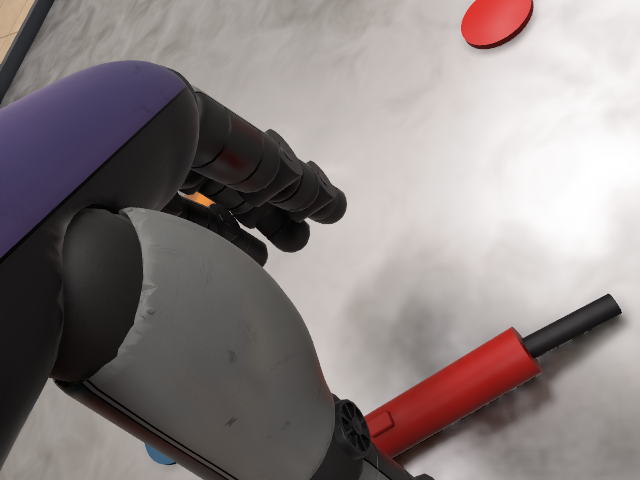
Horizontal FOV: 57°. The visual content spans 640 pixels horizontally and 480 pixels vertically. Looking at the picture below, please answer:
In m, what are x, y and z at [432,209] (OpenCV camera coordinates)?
(0.078, -0.021, 0.409)

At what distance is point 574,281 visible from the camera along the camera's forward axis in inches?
13.04

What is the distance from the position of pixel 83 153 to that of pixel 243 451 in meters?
0.080

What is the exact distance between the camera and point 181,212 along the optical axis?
0.313 meters

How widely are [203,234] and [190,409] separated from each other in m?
0.040

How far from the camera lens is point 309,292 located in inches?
17.61

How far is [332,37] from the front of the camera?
1.831ft

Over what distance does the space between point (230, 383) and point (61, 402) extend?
1.728ft

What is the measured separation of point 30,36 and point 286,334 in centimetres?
118.6

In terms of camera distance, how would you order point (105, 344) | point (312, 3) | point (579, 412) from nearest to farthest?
point (105, 344) → point (579, 412) → point (312, 3)

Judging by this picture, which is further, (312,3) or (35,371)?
(312,3)

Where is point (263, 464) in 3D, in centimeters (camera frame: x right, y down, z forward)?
(-1.4, 5.6, 14.8)

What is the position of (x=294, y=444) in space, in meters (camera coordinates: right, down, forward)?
(-0.007, 0.052, 0.150)

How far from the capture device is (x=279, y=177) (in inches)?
10.88

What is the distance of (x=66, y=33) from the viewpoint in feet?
3.363

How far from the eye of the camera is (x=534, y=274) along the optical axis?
13.66 inches

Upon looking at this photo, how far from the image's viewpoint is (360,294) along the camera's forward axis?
0.418 metres

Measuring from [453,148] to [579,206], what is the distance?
0.103 m

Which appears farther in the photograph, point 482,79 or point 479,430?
point 482,79

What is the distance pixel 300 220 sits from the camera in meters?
0.327

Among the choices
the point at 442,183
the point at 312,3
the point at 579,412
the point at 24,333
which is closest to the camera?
the point at 24,333

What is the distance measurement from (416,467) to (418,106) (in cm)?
26.2

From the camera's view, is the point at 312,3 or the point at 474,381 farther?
the point at 312,3
